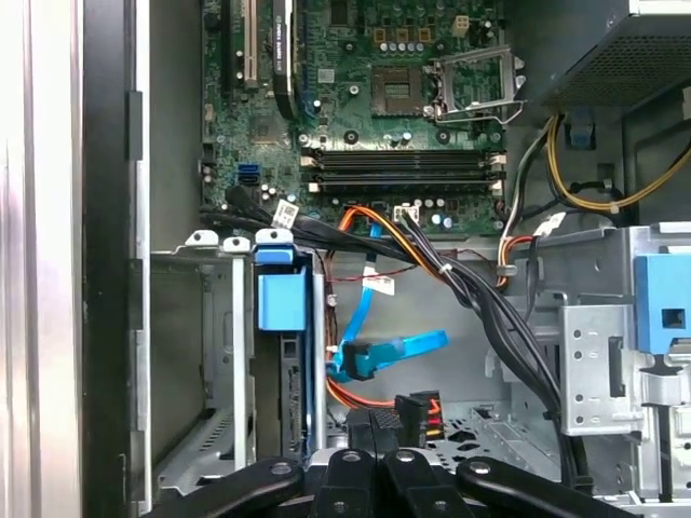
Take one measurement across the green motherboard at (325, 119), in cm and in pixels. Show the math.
Actual span ≈ 22.7 cm
Edges: (204, 119), (492, 119)
Apparent span = 492 − 204 = 288 px
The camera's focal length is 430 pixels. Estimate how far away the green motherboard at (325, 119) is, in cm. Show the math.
Depth = focal length × actual span ÷ apparent span = 430 × 22.7 ÷ 288 = 33.9 cm
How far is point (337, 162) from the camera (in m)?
0.336
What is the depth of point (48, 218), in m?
0.359
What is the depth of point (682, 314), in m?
0.194
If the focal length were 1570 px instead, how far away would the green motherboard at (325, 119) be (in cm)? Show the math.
Depth = focal length × actual span ÷ apparent span = 1570 × 22.7 ÷ 288 = 123.7 cm
